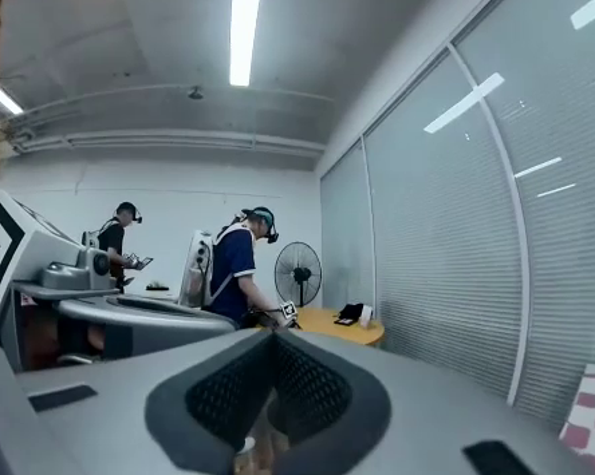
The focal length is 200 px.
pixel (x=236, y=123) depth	8.6 feet
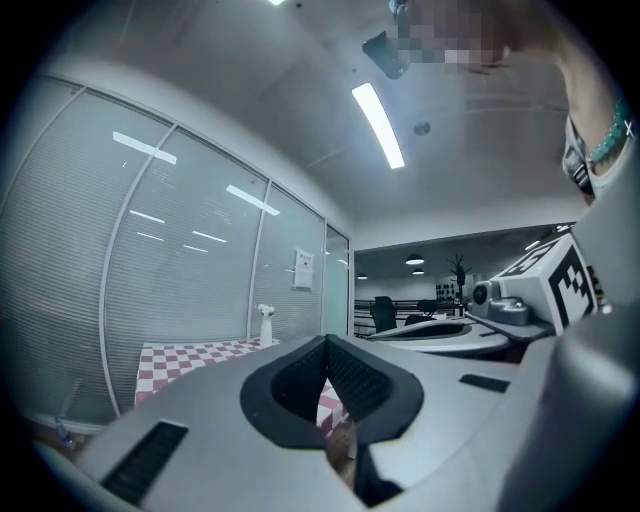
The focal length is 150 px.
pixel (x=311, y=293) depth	6.2 feet
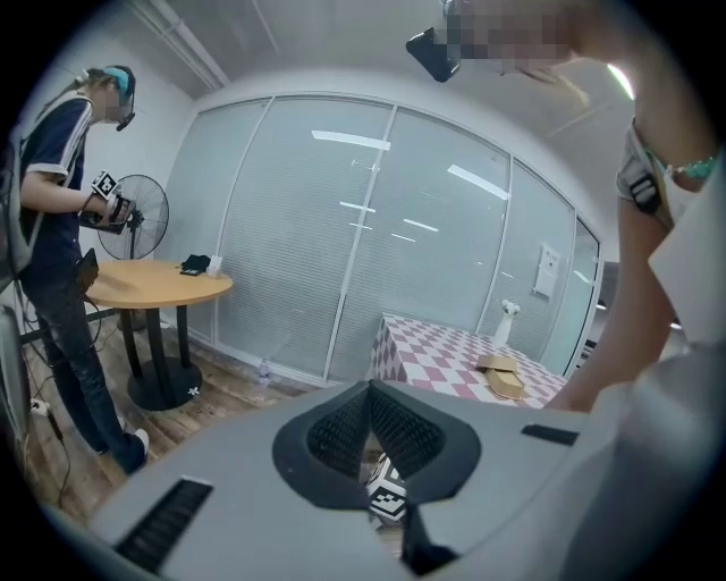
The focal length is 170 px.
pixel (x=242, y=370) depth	3.7 feet
